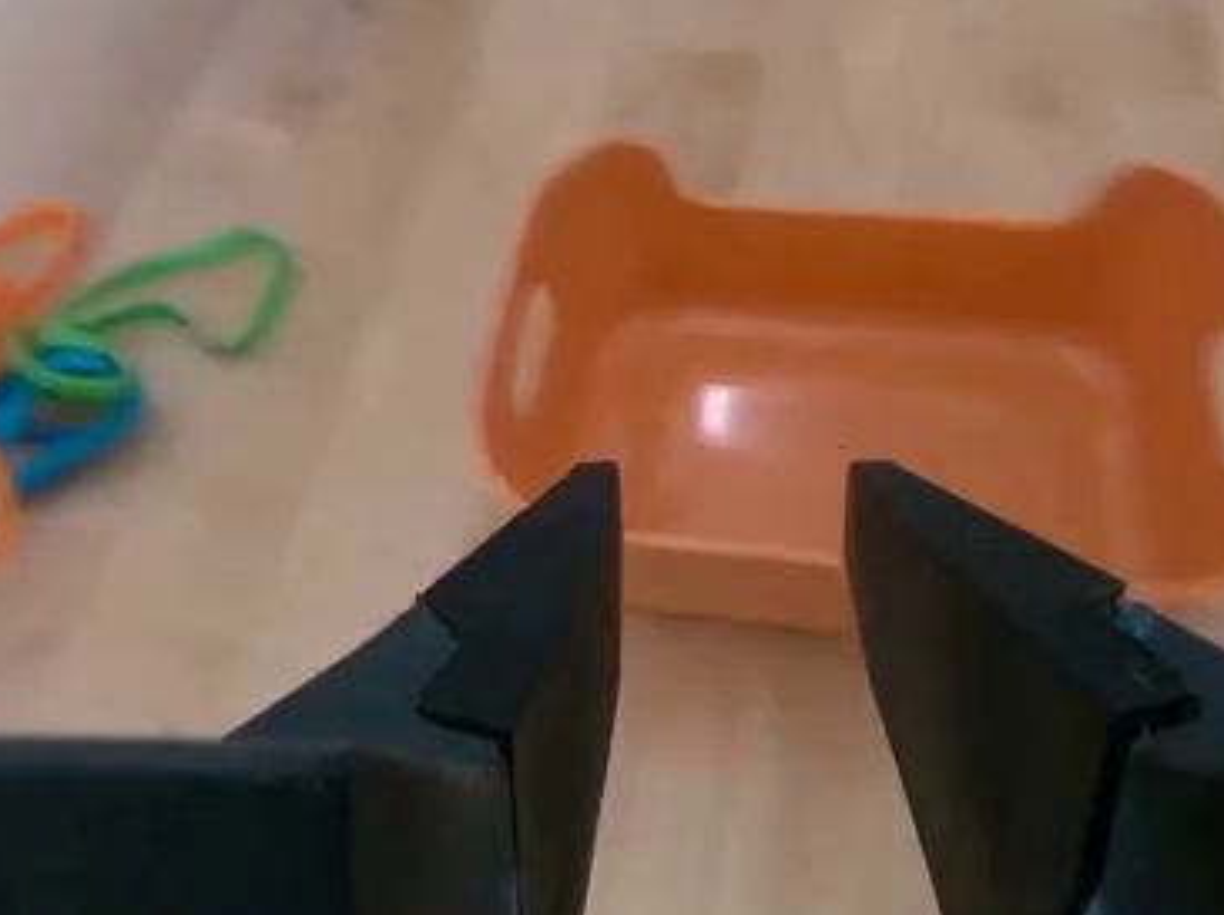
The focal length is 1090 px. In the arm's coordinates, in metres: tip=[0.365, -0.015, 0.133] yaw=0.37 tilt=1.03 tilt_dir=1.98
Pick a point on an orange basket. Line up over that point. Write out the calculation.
Orange basket: at (746, 346)
Going straight down, the gripper lands at: (731, 866)
Gap right in the picture ≈ 0.011 m
Gap up in the picture ≈ 0.122 m
Picture right, in the arm's axes = (cos(yaw), sin(yaw)) = (cos(0.37), sin(0.37)) = (0.932, 0.362)
Picture up, in the arm's axes = (-sin(yaw), cos(yaw)) = (-0.362, 0.932)
Move = gap right × picture right + gap up × picture up = 0.011 × (0.932, 0.362) + 0.122 × (-0.362, 0.932) = (-0.034, 0.118) m
Goal = tip + move = (0.365, -0.015) + (-0.034, 0.118) = (0.331, 0.103) m
Length of the move = √((-0.034)² + 0.118²) = 0.123 m
Lined up before the move (within 0.02 m)? 0.123 ≥ 0.02, so no
